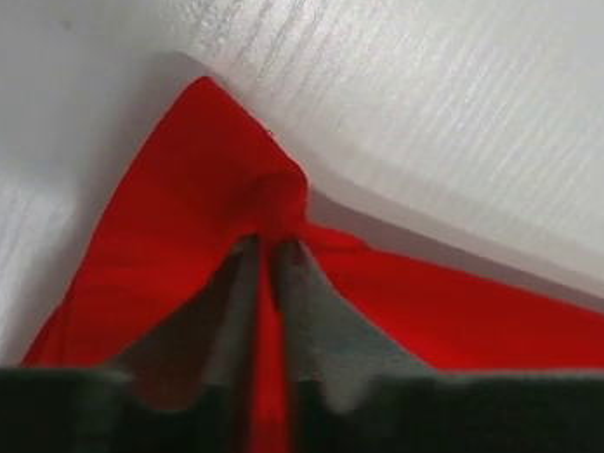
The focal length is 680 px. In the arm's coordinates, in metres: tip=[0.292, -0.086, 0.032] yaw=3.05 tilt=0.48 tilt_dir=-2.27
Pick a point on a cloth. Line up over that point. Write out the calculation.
Cloth: at (210, 181)
Where the gripper would land: (253, 219)
Gap right in the picture ≈ -0.009 m
Gap up in the picture ≈ 0.009 m
Picture right, in the arm's axes = (cos(yaw), sin(yaw)) = (cos(3.05), sin(3.05)) = (-0.996, 0.091)
Picture up, in the arm's axes = (-sin(yaw), cos(yaw)) = (-0.091, -0.996)
Move = gap right × picture right + gap up × picture up = -0.009 × (-0.996, 0.091) + 0.009 × (-0.091, -0.996) = (0.008, -0.010) m
Target = tip + move = (0.292, -0.086) + (0.008, -0.010) = (0.300, -0.096) m
Distance to move = √(0.008² + (-0.010)²) = 0.013 m
Lined up already (within 0.02 m)? 0.013 < 0.02, so yes
